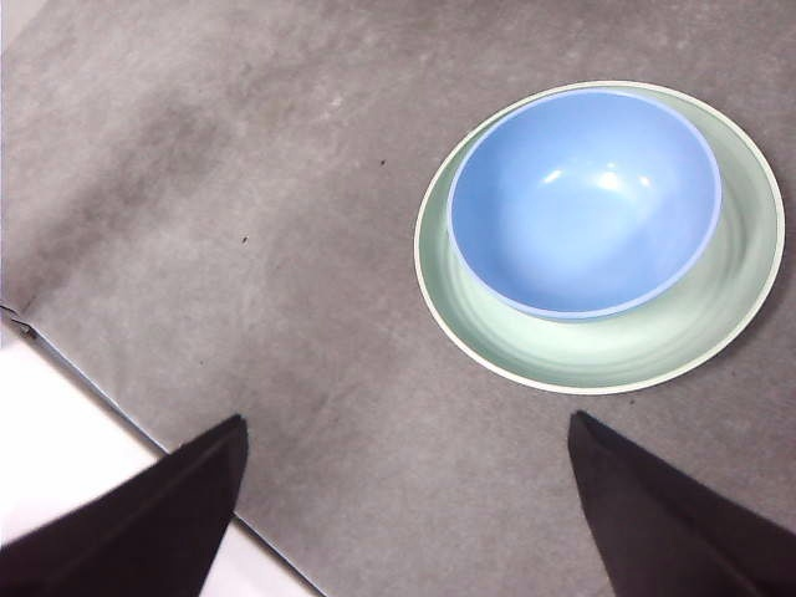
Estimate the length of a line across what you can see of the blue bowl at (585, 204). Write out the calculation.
True size ≈ 14.1 cm
Edge pixels: (448, 203), (719, 203)
Size in the image = 719 − 448 = 271 px
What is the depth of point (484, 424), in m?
0.32
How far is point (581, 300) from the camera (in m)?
0.33
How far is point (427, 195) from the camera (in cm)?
36.7
